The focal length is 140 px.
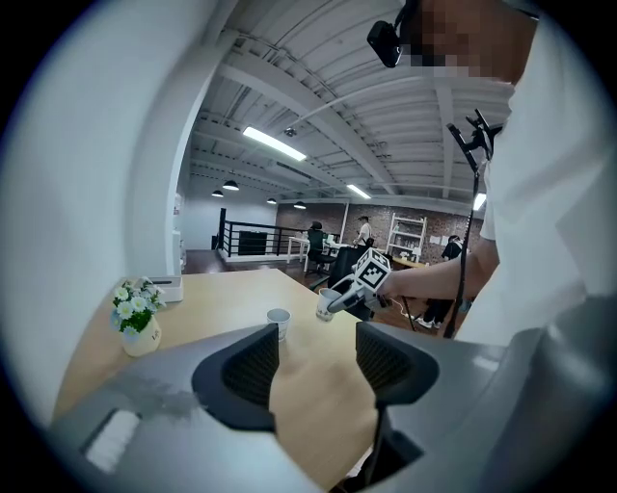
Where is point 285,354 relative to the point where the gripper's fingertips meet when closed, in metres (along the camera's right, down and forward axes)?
(-0.081, 0.258, 0.256)

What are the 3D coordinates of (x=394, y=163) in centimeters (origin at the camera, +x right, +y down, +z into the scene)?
(192.2, -196.2, 279.7)

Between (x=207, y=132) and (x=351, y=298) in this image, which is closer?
(x=351, y=298)

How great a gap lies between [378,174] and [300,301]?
136.15 inches

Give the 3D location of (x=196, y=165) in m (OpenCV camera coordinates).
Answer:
(-3.808, -2.770, 3.700)

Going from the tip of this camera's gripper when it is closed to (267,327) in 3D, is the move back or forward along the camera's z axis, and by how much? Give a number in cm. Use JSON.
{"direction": "back", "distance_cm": 2.6}

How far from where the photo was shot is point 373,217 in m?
4.46

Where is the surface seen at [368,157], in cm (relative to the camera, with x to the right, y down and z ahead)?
(117.5, -186.0, 257.4)

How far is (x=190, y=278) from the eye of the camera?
0.65m

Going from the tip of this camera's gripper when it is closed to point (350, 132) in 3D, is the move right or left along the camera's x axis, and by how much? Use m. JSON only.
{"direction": "right", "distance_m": 0.665}

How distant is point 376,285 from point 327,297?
0.15 m

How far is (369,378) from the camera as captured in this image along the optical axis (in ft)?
0.22

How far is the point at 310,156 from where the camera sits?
3.23m

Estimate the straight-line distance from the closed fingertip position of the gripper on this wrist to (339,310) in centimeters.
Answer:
28.0

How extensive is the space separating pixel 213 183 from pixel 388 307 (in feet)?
19.31

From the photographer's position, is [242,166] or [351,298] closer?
[351,298]

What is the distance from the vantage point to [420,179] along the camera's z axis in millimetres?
3049

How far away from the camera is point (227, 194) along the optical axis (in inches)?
182.44

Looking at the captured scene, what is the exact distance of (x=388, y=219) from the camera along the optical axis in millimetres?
4209

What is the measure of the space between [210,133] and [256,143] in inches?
38.37

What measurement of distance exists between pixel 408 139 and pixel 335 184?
8.673 ft

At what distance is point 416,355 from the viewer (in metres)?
0.04

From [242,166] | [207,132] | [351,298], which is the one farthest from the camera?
[242,166]

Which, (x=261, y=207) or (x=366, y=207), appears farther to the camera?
(x=261, y=207)

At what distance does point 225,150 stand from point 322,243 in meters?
3.55

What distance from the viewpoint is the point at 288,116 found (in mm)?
1876

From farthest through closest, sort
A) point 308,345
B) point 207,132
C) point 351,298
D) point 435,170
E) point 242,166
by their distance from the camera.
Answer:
1. point 242,166
2. point 435,170
3. point 207,132
4. point 308,345
5. point 351,298
